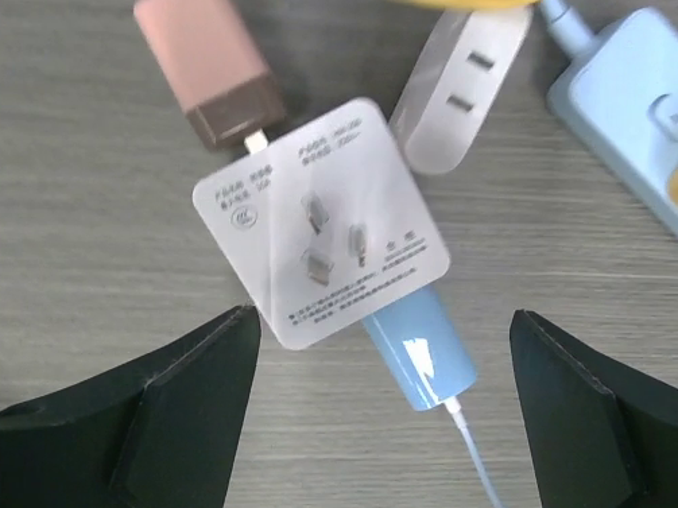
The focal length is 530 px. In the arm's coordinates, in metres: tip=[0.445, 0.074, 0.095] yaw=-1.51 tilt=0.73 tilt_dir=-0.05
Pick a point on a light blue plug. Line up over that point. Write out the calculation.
Light blue plug: at (414, 336)
Where the gripper would land: (378, 308)
Gap right in the image ≈ 0.012 m
Gap up in the image ≈ -0.011 m
Image right, in the arm's axes = (cos(yaw), sin(yaw)) = (cos(-1.51), sin(-1.51)) = (0.061, -0.998)
Image up, in the arm's axes = (-sin(yaw), cos(yaw)) = (0.998, 0.061)
Move = gap right * image right + gap up * image up = 0.012 * (0.061, -0.998) + (-0.011) * (0.998, 0.061) = (-0.010, -0.013) m
Target = tip + move = (0.445, 0.074) + (-0.010, -0.013) = (0.435, 0.061) m
Distance to move = sqrt((-0.010)^2 + (-0.013)^2) = 0.016 m
Lined up before the move (within 0.02 m)? 0.016 < 0.02, so yes
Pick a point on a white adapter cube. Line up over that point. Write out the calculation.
White adapter cube: at (318, 218)
Where the gripper would land: (378, 308)
Gap right in the image ≈ -0.017 m
Gap up in the image ≈ 0.028 m
Image right, in the arm's axes = (cos(yaw), sin(yaw)) = (cos(-1.51), sin(-1.51)) = (0.061, -0.998)
Image up, in the arm's axes = (-sin(yaw), cos(yaw)) = (0.998, 0.061)
Move = gap right * image right + gap up * image up = -0.017 * (0.061, -0.998) + 0.028 * (0.998, 0.061) = (0.027, 0.019) m
Target = tip + move = (0.445, 0.074) + (0.027, 0.019) = (0.472, 0.093) m
Distance to move = sqrt(0.027^2 + 0.019^2) = 0.033 m
Lined up before the move (within 0.02 m)? 0.033 >= 0.02, so no
